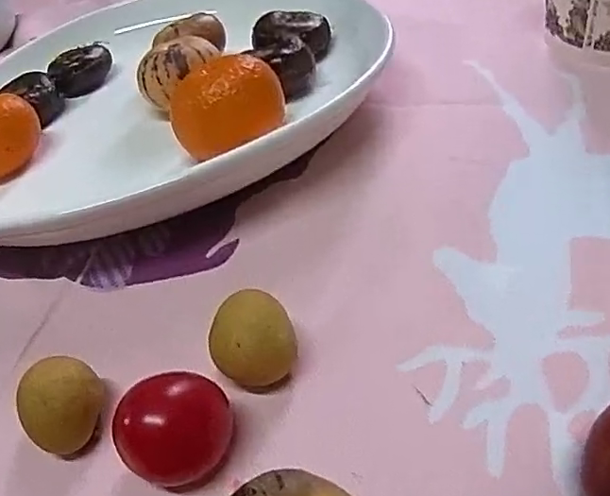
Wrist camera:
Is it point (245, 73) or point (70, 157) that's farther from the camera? I think point (70, 157).
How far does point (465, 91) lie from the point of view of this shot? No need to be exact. Its depth is about 28 centimetres.
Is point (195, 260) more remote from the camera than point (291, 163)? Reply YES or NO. NO
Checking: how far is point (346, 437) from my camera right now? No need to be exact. 15 centimetres.
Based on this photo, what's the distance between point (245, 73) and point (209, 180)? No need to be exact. I'd say 5 centimetres.
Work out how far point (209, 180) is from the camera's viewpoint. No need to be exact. 20 centimetres from the camera.
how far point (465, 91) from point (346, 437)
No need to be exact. Around 19 centimetres, point to point.
